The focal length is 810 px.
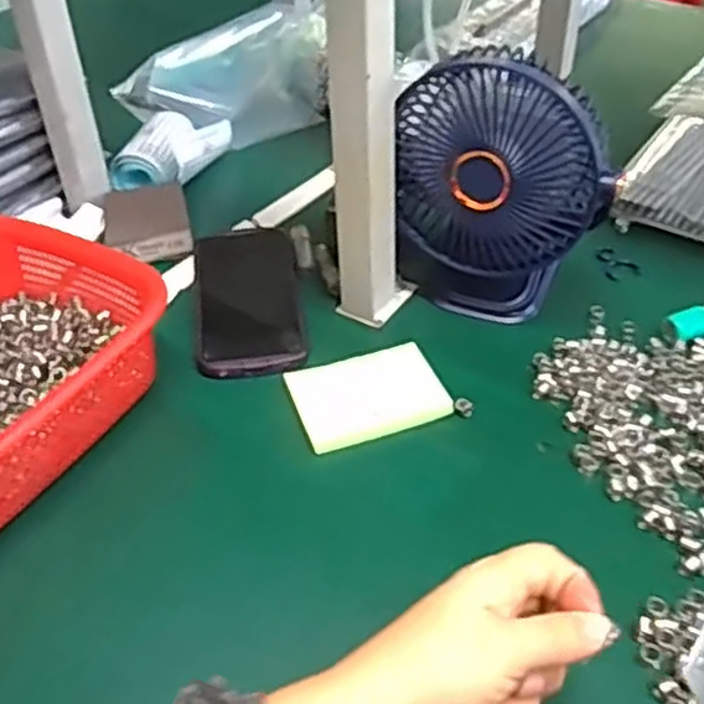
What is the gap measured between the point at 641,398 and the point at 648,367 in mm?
32

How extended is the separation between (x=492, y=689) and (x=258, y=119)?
29.98 inches

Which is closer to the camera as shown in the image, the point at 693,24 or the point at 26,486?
the point at 26,486

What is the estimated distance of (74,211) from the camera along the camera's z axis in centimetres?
72.9

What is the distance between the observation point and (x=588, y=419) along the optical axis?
0.517 m

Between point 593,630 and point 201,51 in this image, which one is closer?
point 593,630

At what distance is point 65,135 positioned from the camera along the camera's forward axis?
2.256ft

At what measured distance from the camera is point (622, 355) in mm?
558

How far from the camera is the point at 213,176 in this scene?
2.823ft

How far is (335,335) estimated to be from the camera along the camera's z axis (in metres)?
0.589

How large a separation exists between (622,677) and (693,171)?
503 mm

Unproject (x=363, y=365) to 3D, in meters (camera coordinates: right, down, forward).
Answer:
(0.008, 0.009, 0.554)

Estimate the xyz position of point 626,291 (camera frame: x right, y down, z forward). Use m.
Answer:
(0.213, -0.047, 0.629)

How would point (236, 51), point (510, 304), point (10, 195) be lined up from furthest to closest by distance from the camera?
point (236, 51) → point (10, 195) → point (510, 304)

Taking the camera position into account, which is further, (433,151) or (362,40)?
(433,151)

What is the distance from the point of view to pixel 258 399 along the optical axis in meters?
0.548

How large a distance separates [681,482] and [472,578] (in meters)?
0.222

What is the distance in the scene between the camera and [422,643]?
29.8 centimetres

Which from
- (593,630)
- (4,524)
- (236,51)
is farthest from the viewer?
(236,51)

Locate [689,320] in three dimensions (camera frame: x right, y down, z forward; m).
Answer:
(0.243, -0.023, 0.582)

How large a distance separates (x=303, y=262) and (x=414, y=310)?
0.103m

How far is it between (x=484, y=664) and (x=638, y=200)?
522 millimetres

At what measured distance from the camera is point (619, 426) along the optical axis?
0.511 metres
